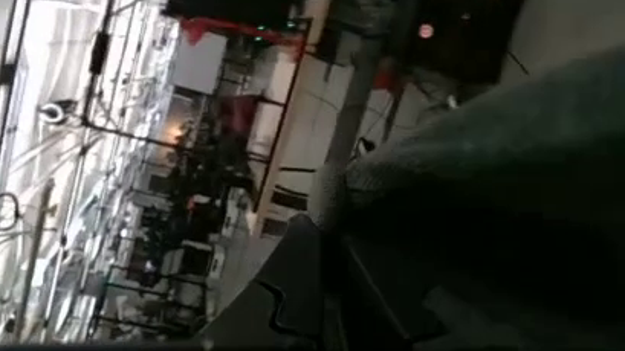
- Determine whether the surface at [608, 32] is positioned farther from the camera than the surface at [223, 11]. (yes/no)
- No
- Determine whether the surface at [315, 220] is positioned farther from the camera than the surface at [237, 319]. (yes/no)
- Yes
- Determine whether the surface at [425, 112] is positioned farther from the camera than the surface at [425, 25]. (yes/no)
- Yes
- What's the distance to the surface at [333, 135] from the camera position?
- 2.6 meters
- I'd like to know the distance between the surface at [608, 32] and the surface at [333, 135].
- 1.3 meters
